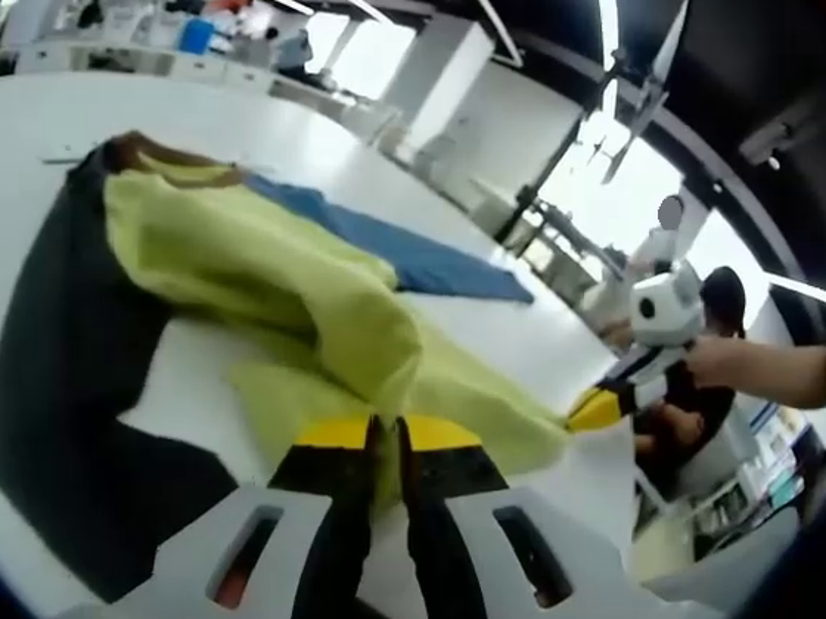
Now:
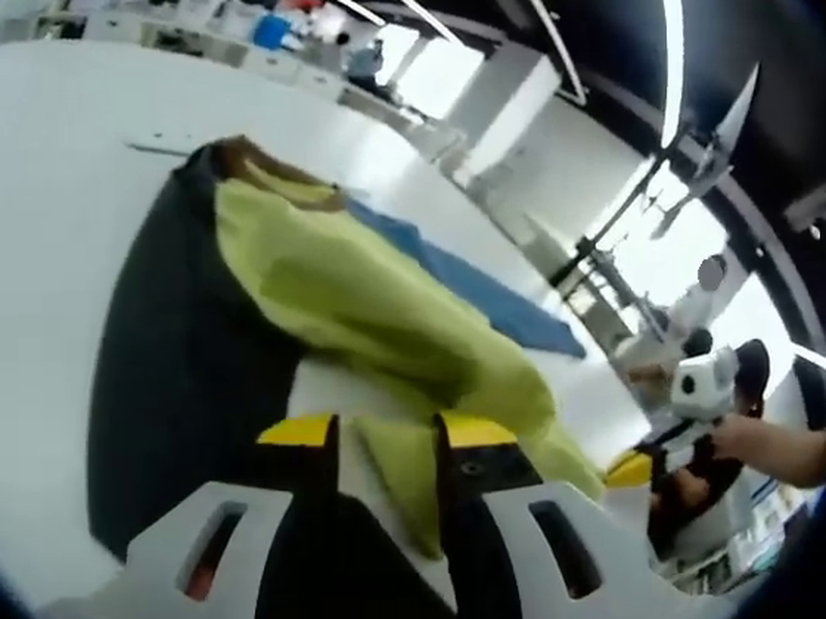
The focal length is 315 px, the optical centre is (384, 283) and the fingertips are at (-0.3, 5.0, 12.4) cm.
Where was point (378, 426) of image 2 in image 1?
[248, 375]
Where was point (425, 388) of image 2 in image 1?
[297, 336]
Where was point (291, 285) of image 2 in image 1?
[163, 255]
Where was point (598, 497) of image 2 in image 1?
[559, 450]
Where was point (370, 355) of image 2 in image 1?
[240, 310]
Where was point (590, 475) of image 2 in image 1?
[541, 423]
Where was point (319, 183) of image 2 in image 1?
[216, 164]
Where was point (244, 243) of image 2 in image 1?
[128, 226]
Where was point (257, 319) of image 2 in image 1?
[132, 287]
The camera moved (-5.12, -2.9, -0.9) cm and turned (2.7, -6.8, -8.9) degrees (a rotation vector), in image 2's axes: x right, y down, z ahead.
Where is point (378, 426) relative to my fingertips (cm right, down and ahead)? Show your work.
In image 1: (248, 375)
Lens distortion: too large to triangulate
Estimated depth ≈ 14.0 cm
Right of the camera ≈ -0.3 cm
Down from the camera ≈ 6.9 cm
Offset = (right, down, depth) - fingertips = (-0.3, 6.9, 14.0) - (-0.3, 5.0, 12.4) = (0.0, 1.9, 1.6) cm
Between the fingers? no
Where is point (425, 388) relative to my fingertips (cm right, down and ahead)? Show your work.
In image 1: (297, 336)
Lens distortion: small
With the camera's turn undone = (297, 336) rotated by (-2.7, 6.8, 8.9) degrees = (327, 339)
Shift in x = 327 - 425 = -98 px
Pixels from centre = 327 - 384 = -57 px
Depth = (focal length * move right - pixels from centre * move ahead) / shift = (315 * (-5.12) - (-57) * (-0.9)) / (-98) = (-1612.8 - 51.3) / (-98) = -1664.1 / (-98) = 17.0 cm
Right of the camera ≈ 2.3 cm
Down from the camera ≈ 5.9 cm
Offset = (right, down, depth) - fingertips = (2.3, 5.9, 17.0) - (-0.3, 5.0, 12.4) = (2.6, 0.9, 4.6) cm
Between the fingers? no
